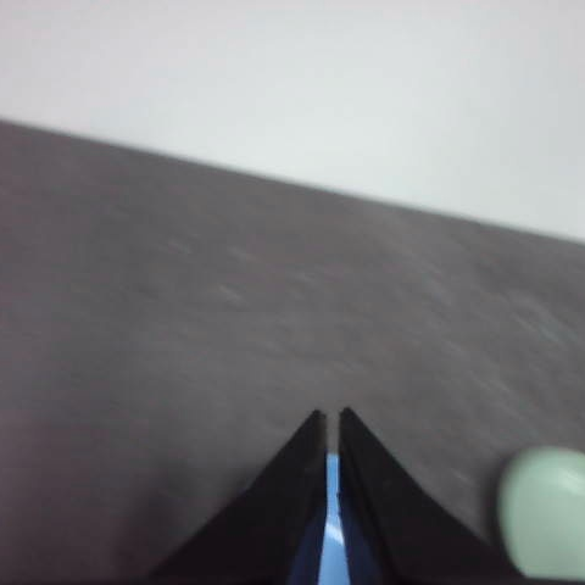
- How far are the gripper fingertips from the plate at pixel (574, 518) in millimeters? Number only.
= 442
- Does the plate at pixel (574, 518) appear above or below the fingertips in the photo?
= below
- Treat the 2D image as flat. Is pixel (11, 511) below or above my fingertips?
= below
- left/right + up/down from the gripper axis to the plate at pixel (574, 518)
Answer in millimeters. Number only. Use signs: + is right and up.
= 206, -278
